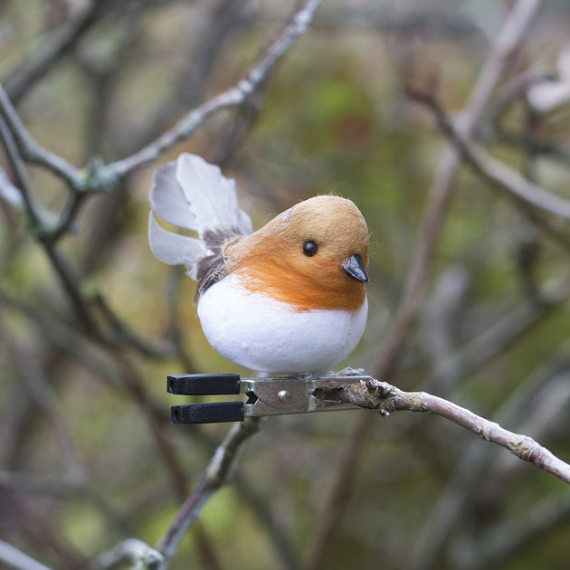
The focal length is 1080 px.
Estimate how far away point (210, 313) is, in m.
0.28
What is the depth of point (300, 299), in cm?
26.6
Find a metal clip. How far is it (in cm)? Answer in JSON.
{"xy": [255, 395], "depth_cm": 26.5}
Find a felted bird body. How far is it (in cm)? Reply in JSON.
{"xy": [266, 270], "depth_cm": 27.2}
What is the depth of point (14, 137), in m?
0.36
